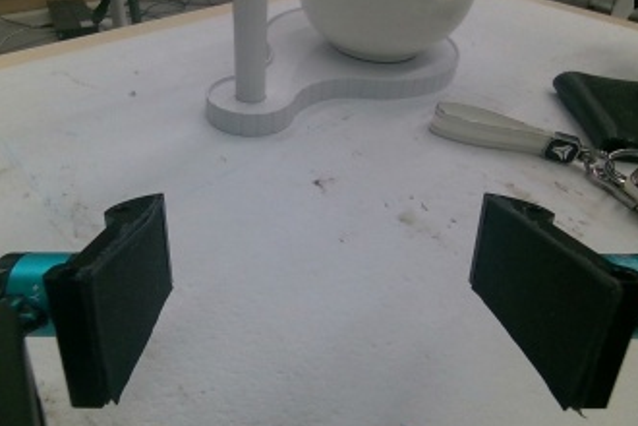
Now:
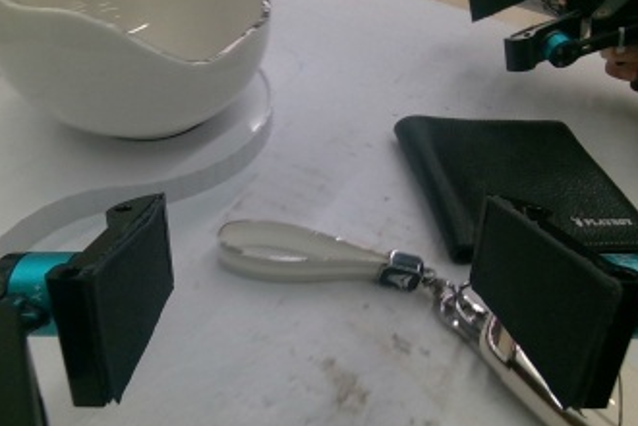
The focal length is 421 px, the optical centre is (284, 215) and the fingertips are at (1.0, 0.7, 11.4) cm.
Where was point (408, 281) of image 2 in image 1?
[568, 154]
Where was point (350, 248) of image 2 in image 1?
[526, 127]
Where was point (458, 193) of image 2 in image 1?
[609, 113]
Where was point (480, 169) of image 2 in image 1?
[627, 107]
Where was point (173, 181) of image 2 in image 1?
[397, 82]
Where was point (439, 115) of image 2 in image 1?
[592, 73]
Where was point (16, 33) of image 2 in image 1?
out of view
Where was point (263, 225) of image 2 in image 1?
[466, 107]
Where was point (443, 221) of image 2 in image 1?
[593, 129]
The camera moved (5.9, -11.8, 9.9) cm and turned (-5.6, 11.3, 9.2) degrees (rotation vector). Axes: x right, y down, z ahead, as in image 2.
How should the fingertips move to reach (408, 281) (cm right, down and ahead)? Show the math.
In image 1: (568, 154)
Lens distortion: small
With the camera's turn undone = (568, 154) rotated by (5.6, -11.3, -9.2) degrees = (450, 84)
Parallax in y = 84 - 281 = -197 px
Pixels from centre = 84 - 215 = -131 px
Depth = (focal length * move down - pixels from centre * move ahead) / parallax = (421 * (-11.8) - (-131) * 9.9) / (-197) = (-4967.8 - (-1296.9)) / (-197) = -3670.9 / (-197) = 18.6 cm
Right of the camera = (x - centre x) * depth / focal length = (408 - 284) * 18.6 / 421 = 5.5 cm
Down from the camera = (y - centre y) * depth / focal length = (281 - 215) * 18.6 / 421 = 2.9 cm
From the fingertips = (right, down, depth) - fingertips = (5.5, 2.9, 18.6) - (1.0, 0.7, 11.4) = (4.5, 2.2, 7.2) cm
Would the fingertips close on that exact spot? no
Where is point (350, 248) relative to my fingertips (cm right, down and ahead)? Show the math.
In image 1: (526, 127)
Lens distortion: small
With the camera's turn undone = (526, 127) rotated by (5.6, -11.3, -9.2) degrees = (412, 63)
Parallax in y = 63 - 248 = -185 px
Pixels from centre = 63 - 215 = -152 px
Depth = (focal length * move down - pixels from centre * move ahead) / parallax = (421 * (-11.8) - (-152) * 9.9) / (-185) = (-4967.8 - (-1504.8)) / (-185) = -3463 / (-185) = 18.7 cm
Right of the camera = (x - centre x) * depth / focal length = (350 - 284) * 18.7 / 421 = 2.9 cm
Down from the camera = (y - centre y) * depth / focal length = (248 - 215) * 18.7 / 421 = 1.5 cm
From the fingertips = (right, down, depth) - fingertips = (2.9, 1.5, 18.7) - (1.0, 0.7, 11.4) = (1.9, 0.8, 7.3) cm
Would the fingertips close on that exact spot? no
